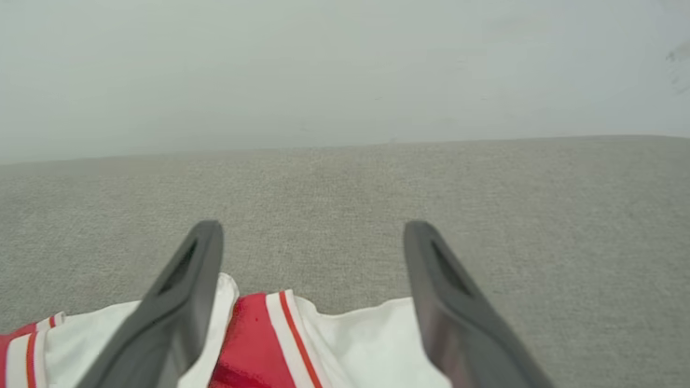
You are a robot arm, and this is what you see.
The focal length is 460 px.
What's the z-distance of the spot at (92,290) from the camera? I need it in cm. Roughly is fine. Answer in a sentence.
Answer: Seen from the camera, the spot at (92,290) lies at a depth of 30 centimetres.
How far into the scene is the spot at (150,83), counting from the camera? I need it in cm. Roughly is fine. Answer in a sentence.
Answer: The estimated depth of the spot at (150,83) from the camera is 62 centimetres.
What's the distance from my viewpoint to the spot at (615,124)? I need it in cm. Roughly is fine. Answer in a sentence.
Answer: In camera coordinates, the spot at (615,124) has a depth of 62 centimetres.
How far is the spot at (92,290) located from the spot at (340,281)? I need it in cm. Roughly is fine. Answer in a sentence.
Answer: The distance of the spot at (92,290) from the spot at (340,281) is about 18 centimetres.
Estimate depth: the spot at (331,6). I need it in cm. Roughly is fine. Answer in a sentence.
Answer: The depth of the spot at (331,6) is 56 centimetres.
